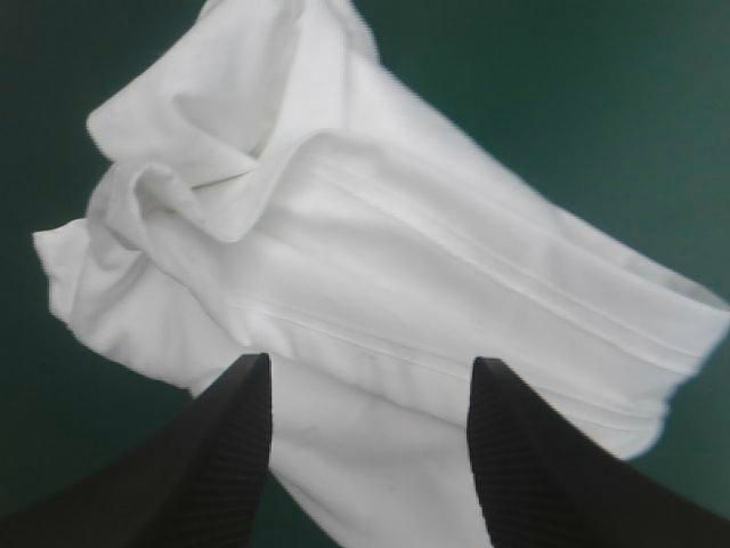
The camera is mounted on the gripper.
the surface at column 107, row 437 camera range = 31.9 centimetres
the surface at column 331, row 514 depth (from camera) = 25.4 centimetres
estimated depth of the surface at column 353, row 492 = 25.0 centimetres
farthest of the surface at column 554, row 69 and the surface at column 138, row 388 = the surface at column 138, row 388
